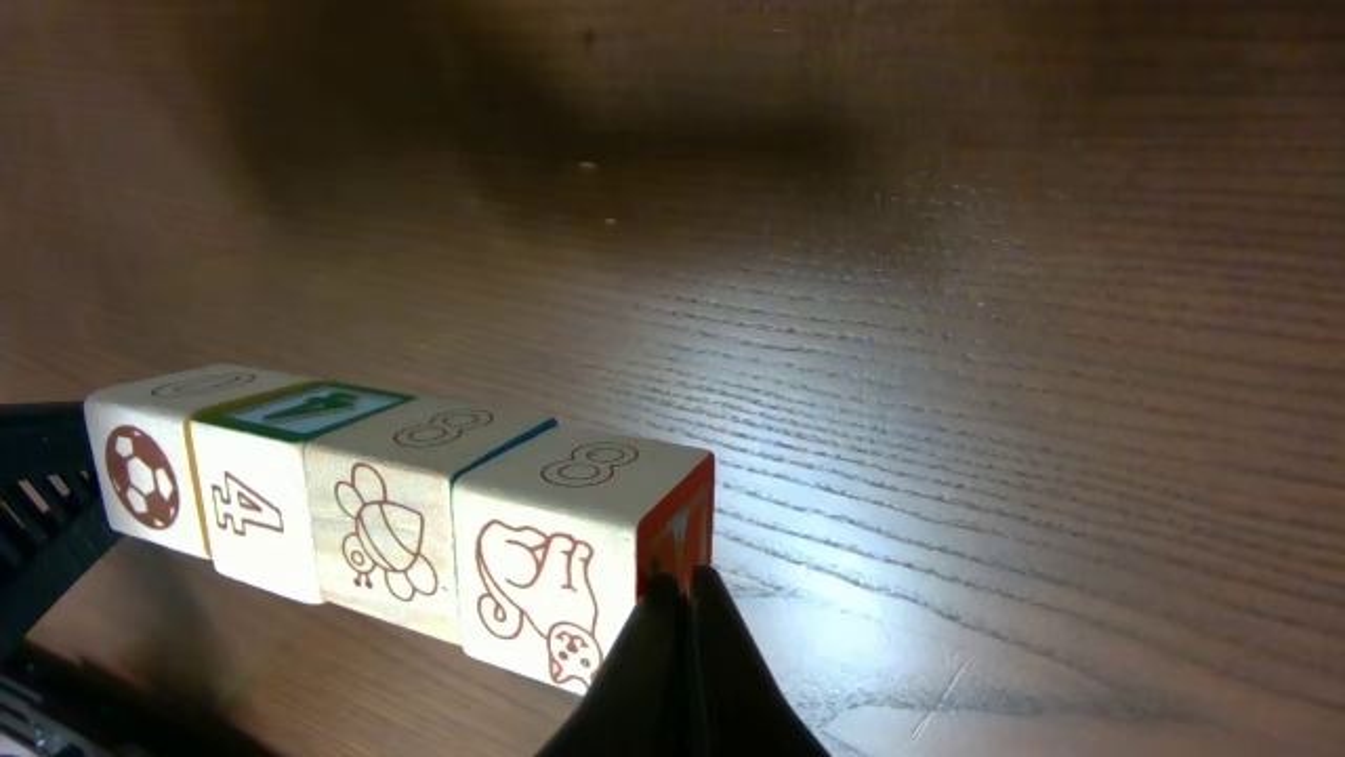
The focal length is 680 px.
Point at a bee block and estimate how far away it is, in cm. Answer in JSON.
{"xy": [385, 463], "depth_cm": 10.9}
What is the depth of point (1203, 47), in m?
0.142
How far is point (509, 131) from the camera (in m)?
0.208
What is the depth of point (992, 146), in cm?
16.1
